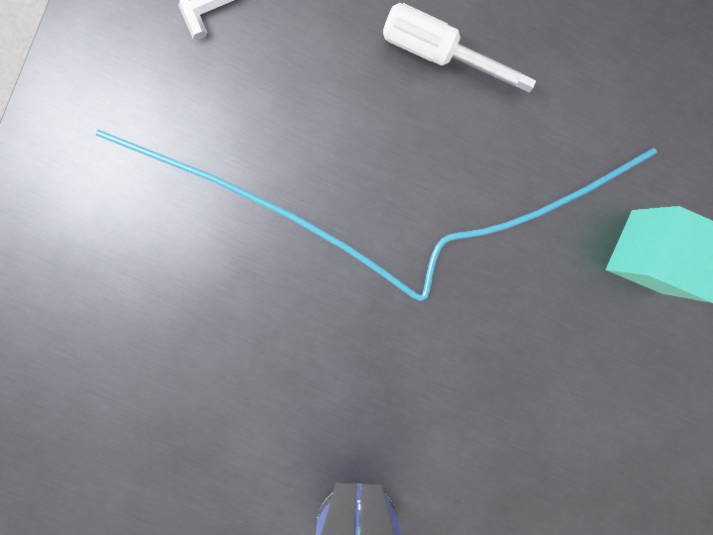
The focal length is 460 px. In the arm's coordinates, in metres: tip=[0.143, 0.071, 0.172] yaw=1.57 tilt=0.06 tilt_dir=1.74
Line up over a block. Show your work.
Block: at (666, 253)
Where the gripper would land: (346, 347)
Offset right in the image: about 0.177 m
Offset up in the image: about 0.067 m
Image right, in the arm's axes = (cos(yaw), sin(yaw)) = (cos(1.57), sin(1.57)) = (0.001, 1.000)
Image up, in the arm's axes = (-sin(yaw), cos(yaw)) = (-1.000, 0.001)
Move = offset right * image right + offset up * image up = 0.177 * (0.001, 1.000) + 0.067 * (-1.000, 0.001) = (-0.067, 0.177) m
New position = tip + move = (0.143, 0.071) + (-0.067, 0.177) = (0.076, 0.248) m
Distance to move = sqrt((-0.067)^2 + 0.177^2) = 0.189 m
Lined up to begin with (within 0.02 m)? 0.189 >= 0.02, so no
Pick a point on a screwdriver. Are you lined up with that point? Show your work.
Screwdriver: at (443, 44)
Where the gripper would land: (346, 347)
Offset right in the image: about 0.051 m
Offset up in the image: about 0.184 m
Image right, in the arm's axes = (cos(yaw), sin(yaw)) = (cos(1.57), sin(1.57)) = (0.001, 1.000)
Image up, in the arm's axes = (-sin(yaw), cos(yaw)) = (-1.000, 0.001)
Move = offset right * image right + offset up * image up = 0.051 * (0.001, 1.000) + 0.184 * (-1.000, 0.001) = (-0.184, 0.051) m
New position = tip + move = (0.143, 0.071) + (-0.184, 0.051) = (-0.041, 0.122) m
Distance to move = sqrt((-0.184)^2 + 0.051^2) = 0.191 m
Lined up (within 0.02 m)? 0.191 >= 0.02, so no
